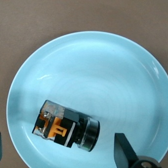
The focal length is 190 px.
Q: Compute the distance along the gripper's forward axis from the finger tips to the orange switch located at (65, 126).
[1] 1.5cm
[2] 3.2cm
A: [2] 3.2cm
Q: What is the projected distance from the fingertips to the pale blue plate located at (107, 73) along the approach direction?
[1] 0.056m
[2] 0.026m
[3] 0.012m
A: [1] 0.056m
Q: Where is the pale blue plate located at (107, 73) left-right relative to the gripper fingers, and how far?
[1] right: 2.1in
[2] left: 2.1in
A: [1] right: 2.1in
